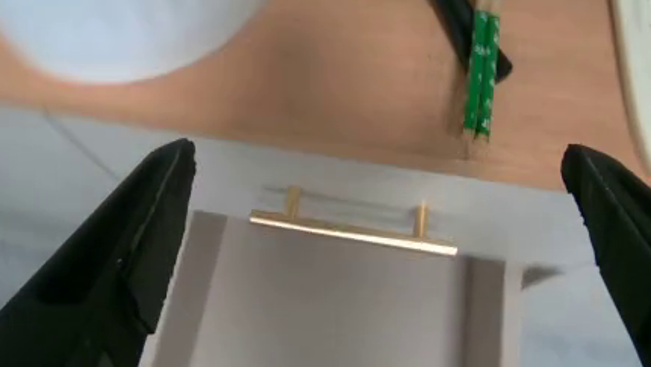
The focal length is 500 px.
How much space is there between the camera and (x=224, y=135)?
9.50 inches

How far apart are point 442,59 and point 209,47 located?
0.399 feet

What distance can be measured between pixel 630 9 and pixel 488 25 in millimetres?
90

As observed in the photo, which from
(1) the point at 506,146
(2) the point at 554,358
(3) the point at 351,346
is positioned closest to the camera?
(1) the point at 506,146

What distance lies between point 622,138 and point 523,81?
5.8cm

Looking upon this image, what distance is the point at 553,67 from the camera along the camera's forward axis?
0.26 m

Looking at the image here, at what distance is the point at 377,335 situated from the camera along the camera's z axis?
593mm

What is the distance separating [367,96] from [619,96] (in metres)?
0.14

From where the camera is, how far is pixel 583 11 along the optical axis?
27.7cm

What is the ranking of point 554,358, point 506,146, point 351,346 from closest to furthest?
point 506,146 < point 351,346 < point 554,358

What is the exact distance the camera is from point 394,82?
0.26 m

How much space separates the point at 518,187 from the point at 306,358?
0.42 meters

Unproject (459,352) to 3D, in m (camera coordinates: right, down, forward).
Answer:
(0.160, 0.201, 0.587)

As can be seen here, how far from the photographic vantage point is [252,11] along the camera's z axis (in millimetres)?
254

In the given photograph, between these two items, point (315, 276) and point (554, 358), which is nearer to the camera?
point (315, 276)

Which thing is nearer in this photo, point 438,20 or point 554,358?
point 438,20

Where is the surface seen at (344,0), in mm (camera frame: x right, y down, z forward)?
(11, -101, 271)

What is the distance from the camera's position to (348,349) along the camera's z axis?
23.17 inches

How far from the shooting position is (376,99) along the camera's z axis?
0.25 m

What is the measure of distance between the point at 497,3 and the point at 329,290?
417mm

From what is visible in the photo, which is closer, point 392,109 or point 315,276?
point 392,109

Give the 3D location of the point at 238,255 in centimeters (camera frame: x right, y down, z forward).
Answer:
(-10.5, 8.7, 61.1)

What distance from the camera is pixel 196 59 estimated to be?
0.820 ft
